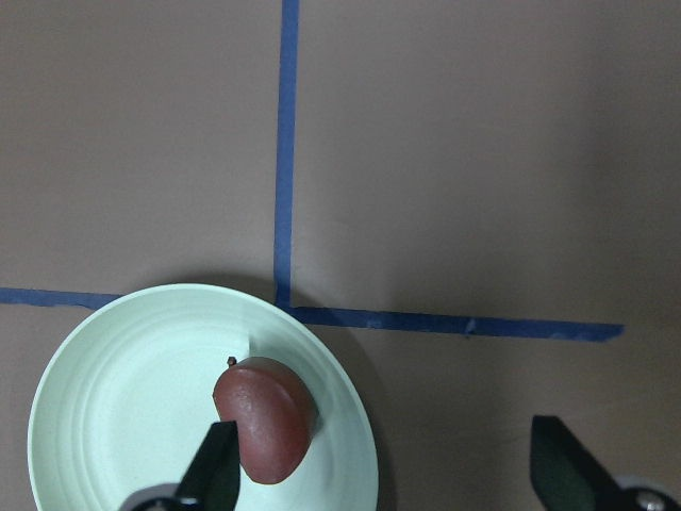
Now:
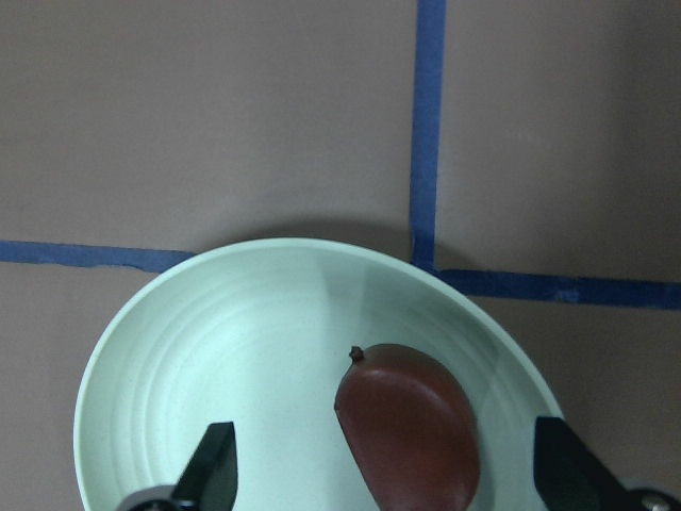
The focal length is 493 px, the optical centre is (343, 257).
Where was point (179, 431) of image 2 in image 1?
[108, 429]
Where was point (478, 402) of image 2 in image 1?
[317, 397]
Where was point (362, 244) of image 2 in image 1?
[243, 290]
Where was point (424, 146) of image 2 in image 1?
[282, 226]
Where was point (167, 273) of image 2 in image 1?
[105, 307]
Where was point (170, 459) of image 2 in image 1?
[101, 451]
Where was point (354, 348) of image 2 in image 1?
[230, 358]
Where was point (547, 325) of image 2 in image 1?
[363, 344]
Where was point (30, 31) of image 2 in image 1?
[21, 142]
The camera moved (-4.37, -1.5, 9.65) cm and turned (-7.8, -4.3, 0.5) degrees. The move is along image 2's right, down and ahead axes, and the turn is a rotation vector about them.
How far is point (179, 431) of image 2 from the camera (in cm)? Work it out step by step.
In image 1: (108, 429)
Lens distortion: small
With the camera's turn undone = (108, 429) rotated by (7.8, 4.3, -0.5) degrees = (161, 354)
Parallax in y = 354 - 431 = -77 px
Pixels from centre = 354 - 257 = 97 px
Depth = (focal length · move down - pixels from centre · move ahead) / parallax = (493 · (-1.5) - 97 · 9.65) / (-77) = (-739.5 - 936.05) / (-77) = -1675.55 / (-77) = 21.8 cm
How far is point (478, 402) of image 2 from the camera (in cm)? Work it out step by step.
In image 1: (317, 397)
Lens distortion: small
With the camera's turn undone = (317, 397) rotated by (7.8, 4.3, -0.5) degrees = (355, 327)
Parallax in x = 355 - 478 = -123 px
Pixels from centre = 355 - 343 = 12 px
Depth = (focal length · move right - pixels from centre · move ahead) / parallax = (493 · (-4.37) - 12 · 9.65) / (-123) = (-2154.41 - 115.8) / (-123) = -2270.21 / (-123) = 18.5 cm
